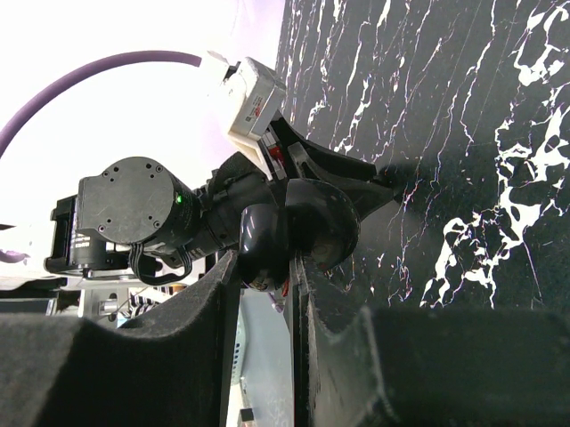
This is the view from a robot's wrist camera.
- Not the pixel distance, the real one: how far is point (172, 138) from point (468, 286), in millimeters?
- It comes to 668 mm.
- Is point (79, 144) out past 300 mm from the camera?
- Yep
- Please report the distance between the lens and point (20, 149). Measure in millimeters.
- 690 mm from the camera.
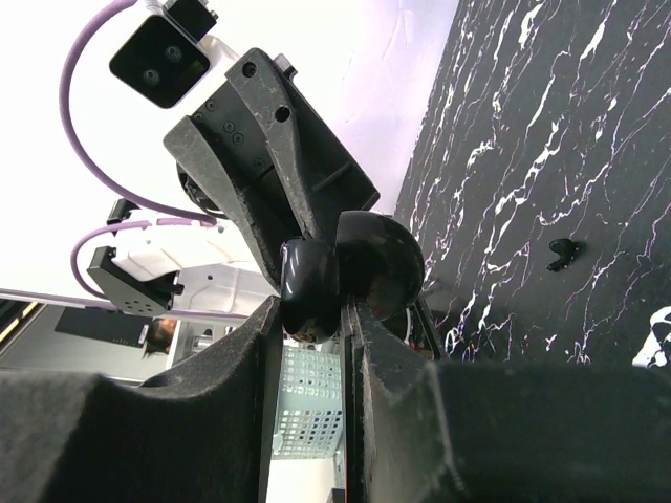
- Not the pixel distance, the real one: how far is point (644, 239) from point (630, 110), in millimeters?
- It comes to 95 mm.
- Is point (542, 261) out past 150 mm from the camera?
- Yep
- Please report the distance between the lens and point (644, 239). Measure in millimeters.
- 257 mm from the camera.
